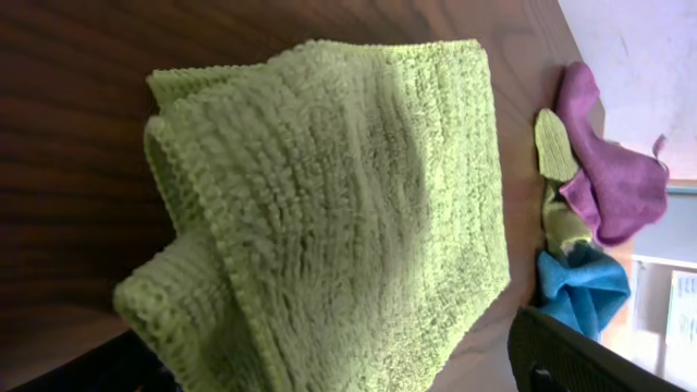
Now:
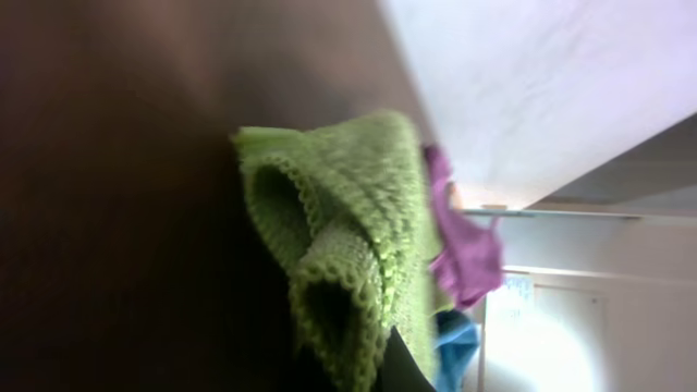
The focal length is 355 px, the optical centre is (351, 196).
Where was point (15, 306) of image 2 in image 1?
on the gripper
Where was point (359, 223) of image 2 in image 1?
moved
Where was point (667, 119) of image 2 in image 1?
out of view
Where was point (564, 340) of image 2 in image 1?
out of view
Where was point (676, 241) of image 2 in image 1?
out of view
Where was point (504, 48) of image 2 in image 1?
out of view
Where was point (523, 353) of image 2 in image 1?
out of view
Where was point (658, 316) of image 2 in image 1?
out of view
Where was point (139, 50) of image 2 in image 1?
out of view
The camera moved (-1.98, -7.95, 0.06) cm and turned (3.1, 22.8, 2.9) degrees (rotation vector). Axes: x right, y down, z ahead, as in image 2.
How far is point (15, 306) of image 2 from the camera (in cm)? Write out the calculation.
Same point in image 1: it moves with the camera, so can't triangulate
Depth ~ 6.0 cm
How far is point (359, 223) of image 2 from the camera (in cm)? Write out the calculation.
Same point in image 1: it moved, so can't triangulate
Depth ~ 8.5 cm
